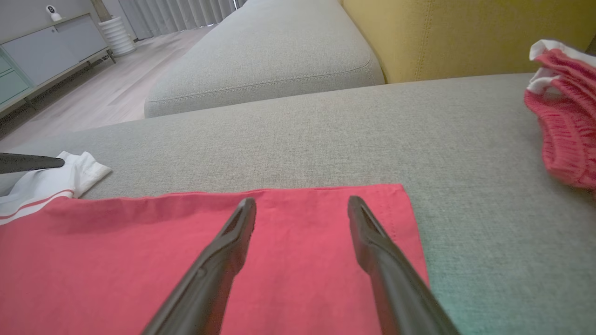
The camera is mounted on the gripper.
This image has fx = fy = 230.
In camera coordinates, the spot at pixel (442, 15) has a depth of 13.2 in.
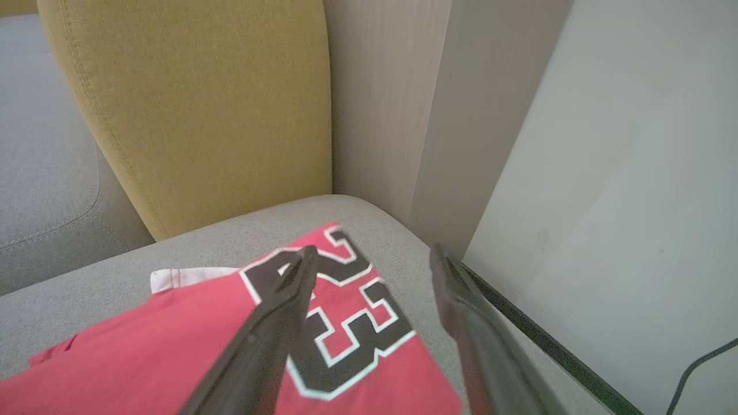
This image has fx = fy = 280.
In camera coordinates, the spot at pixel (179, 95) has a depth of 12.0 in.
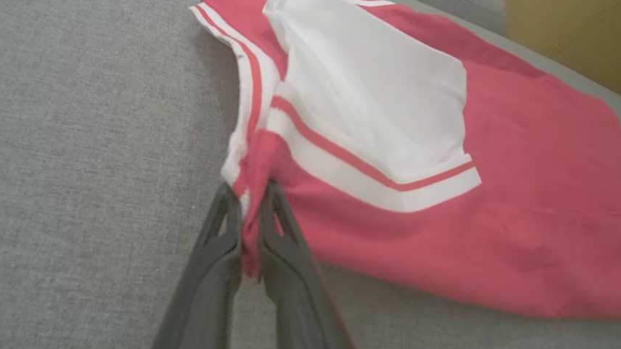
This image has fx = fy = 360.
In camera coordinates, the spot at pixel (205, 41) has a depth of 8.0 in.
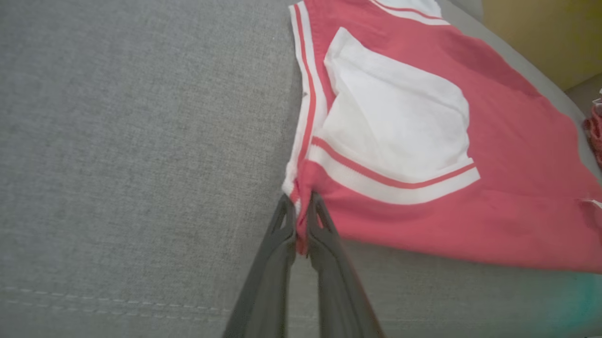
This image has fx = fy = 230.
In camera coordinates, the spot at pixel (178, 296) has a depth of 4.3 in.
